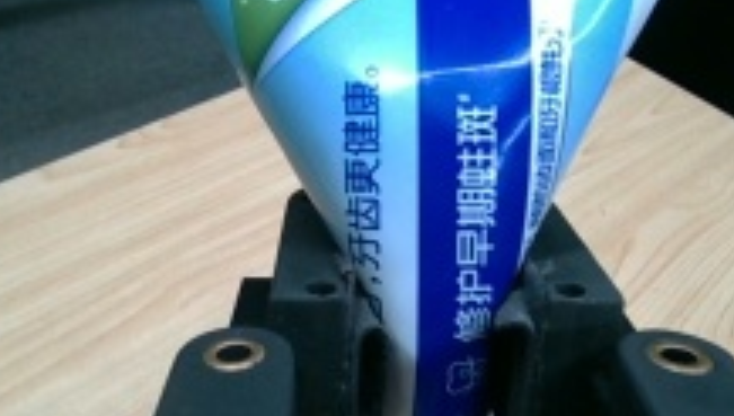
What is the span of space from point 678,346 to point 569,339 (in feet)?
0.034

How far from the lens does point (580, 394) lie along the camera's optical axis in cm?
8.0

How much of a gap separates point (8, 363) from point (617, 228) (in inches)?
12.55

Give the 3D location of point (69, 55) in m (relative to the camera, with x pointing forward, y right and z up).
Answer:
(1.547, -0.639, 0.326)

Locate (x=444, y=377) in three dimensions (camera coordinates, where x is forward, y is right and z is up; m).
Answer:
(0.088, 0.009, -0.020)

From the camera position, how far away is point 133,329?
335mm

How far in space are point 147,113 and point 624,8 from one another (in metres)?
1.449

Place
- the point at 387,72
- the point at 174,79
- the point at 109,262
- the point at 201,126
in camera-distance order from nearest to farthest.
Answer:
1. the point at 387,72
2. the point at 109,262
3. the point at 201,126
4. the point at 174,79

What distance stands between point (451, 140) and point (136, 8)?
177.5 centimetres

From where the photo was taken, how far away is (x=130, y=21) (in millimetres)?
1662

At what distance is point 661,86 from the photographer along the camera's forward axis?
0.524 metres

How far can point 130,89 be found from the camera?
4.898ft

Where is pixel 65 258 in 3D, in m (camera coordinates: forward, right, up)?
(0.359, -0.150, -0.025)

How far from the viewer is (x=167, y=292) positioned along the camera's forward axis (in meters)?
0.352

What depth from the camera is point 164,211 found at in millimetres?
388

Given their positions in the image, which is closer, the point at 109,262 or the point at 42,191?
the point at 109,262

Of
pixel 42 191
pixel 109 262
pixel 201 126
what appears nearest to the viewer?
pixel 109 262

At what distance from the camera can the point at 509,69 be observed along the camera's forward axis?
3.09 inches

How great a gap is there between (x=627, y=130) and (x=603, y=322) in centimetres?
43.4

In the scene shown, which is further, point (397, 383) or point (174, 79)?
point (174, 79)

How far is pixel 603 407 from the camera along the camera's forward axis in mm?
77

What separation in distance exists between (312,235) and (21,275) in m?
0.304

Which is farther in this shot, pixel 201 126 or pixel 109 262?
pixel 201 126
